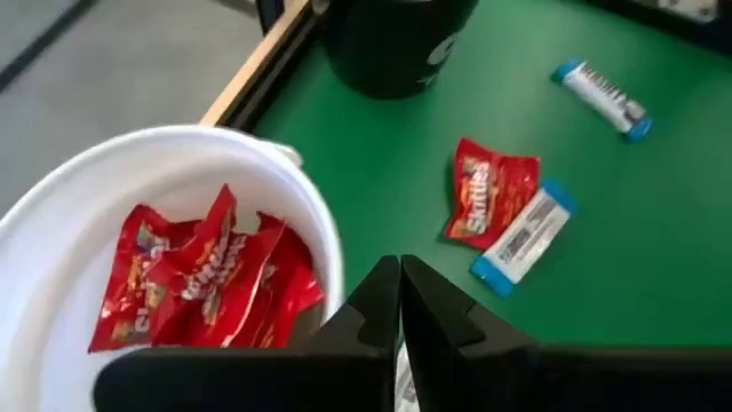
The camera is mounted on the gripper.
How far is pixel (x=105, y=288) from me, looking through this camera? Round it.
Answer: 8 in
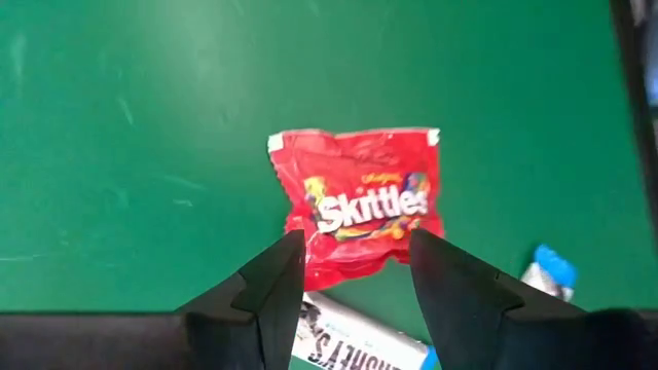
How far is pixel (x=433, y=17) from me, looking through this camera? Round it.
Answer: 7 in
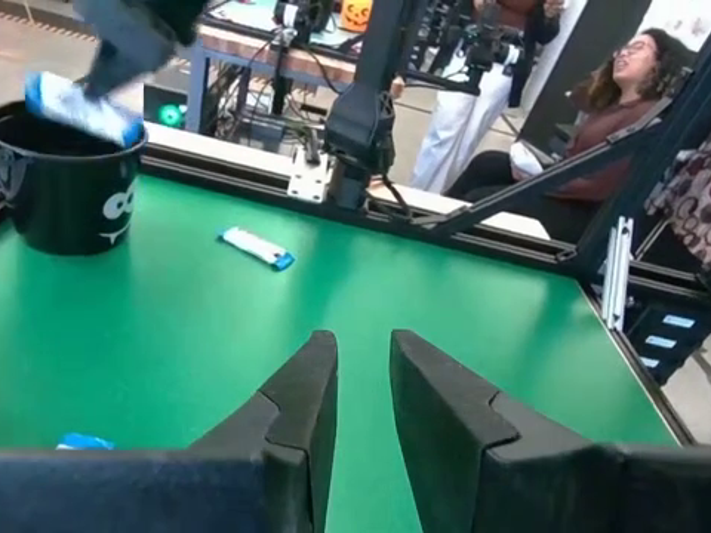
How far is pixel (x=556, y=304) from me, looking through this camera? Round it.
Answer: 26 in
